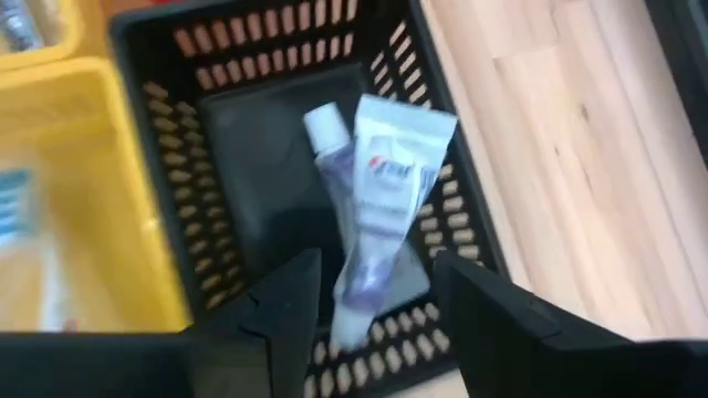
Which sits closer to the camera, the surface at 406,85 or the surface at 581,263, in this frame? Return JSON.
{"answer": "surface at 406,85"}

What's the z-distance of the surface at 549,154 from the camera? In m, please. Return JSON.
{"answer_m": 0.201}

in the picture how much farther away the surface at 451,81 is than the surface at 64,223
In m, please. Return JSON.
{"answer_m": 0.036}

